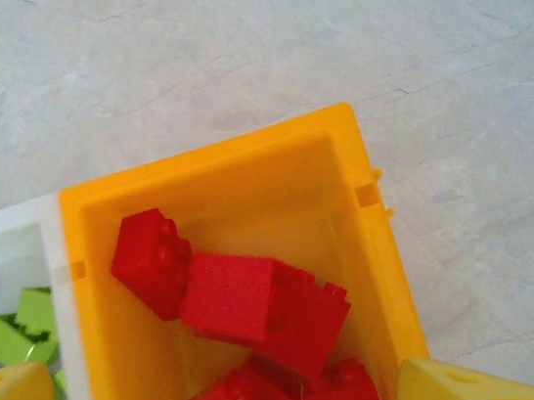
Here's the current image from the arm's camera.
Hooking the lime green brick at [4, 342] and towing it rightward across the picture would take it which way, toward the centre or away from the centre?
Toward the centre.
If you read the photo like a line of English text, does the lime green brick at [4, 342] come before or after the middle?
Before.
